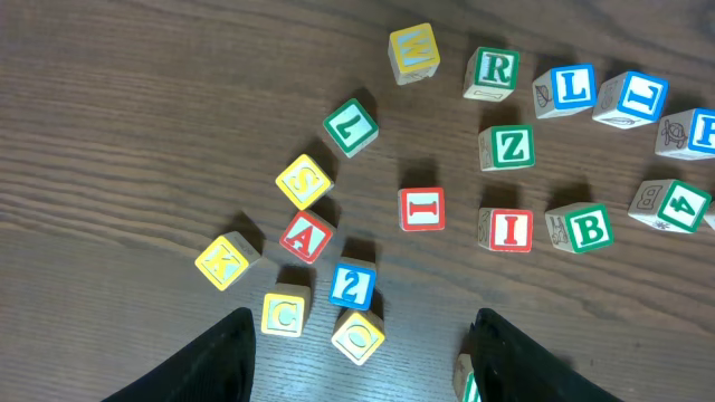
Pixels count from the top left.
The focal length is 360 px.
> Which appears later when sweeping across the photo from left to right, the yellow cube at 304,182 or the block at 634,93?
the block
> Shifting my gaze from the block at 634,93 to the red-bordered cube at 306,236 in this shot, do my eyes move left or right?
left
